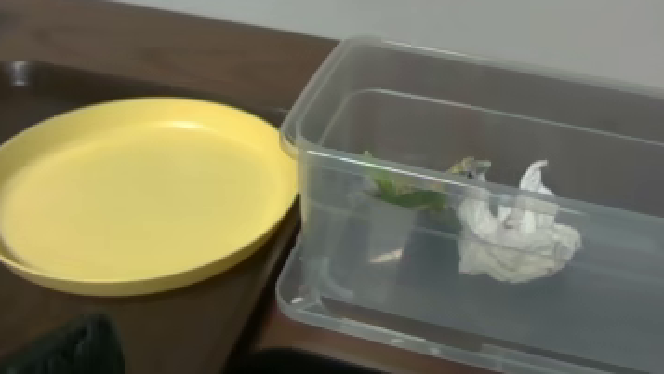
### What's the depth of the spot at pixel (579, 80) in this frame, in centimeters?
34.3 centimeters

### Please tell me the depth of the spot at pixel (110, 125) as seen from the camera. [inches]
17.1 inches

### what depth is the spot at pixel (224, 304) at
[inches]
12.8 inches

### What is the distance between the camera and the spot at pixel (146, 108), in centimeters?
44.5 centimeters

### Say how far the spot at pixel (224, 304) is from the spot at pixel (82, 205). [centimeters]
11.8 centimeters

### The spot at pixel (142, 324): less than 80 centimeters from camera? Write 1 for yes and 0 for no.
1

